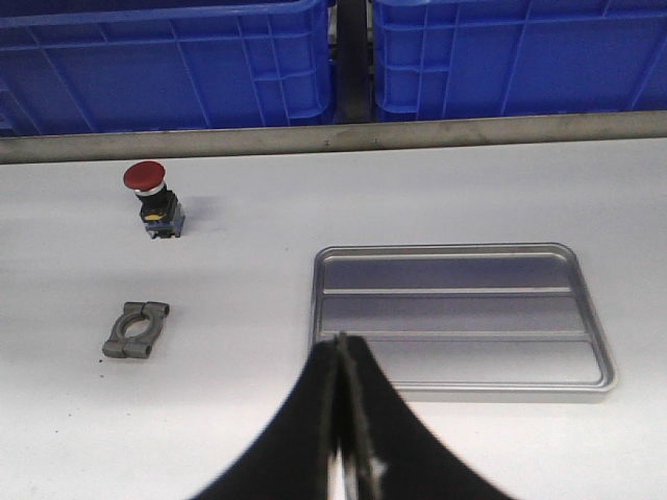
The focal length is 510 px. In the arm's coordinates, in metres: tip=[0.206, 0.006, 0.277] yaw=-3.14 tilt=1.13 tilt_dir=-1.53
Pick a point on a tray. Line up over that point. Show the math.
Tray: pixel (462, 320)
Where the gripper would land: below the image
Gap right in the image ~ 0.078 m
Gap up in the image ~ 0.191 m
Image right, in the arm's axes = (cos(yaw), sin(yaw)) = (cos(-3.14), sin(-3.14)) = (-1.000, -0.002)
Image up, in the arm's axes = (-sin(yaw), cos(yaw)) = (0.002, -1.000)
Move = gap right * image right + gap up * image up = 0.078 * (-1.000, -0.002) + 0.191 * (0.002, -1.000) = (-0.078, -0.191) m
New position = tip + move = (0.206, 0.006) + (-0.078, -0.191) = (0.128, -0.185) m
Length of the move = sqrt((-0.078)**2 + (-0.191)**2) = 0.206 m
Lined up before the move (within 0.02 m)? 0.206 >= 0.02, so no
